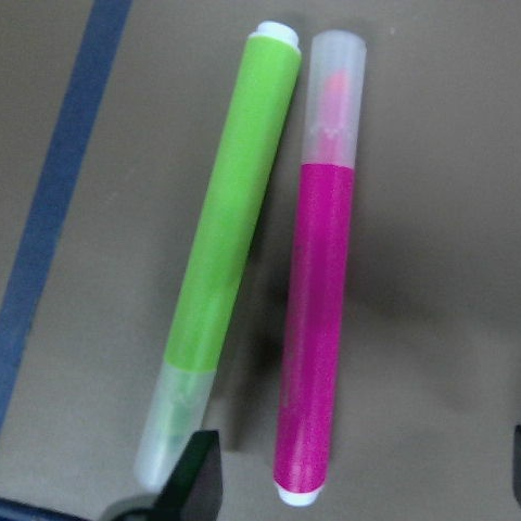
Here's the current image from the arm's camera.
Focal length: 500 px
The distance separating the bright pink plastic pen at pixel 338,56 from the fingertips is 11.6cm.
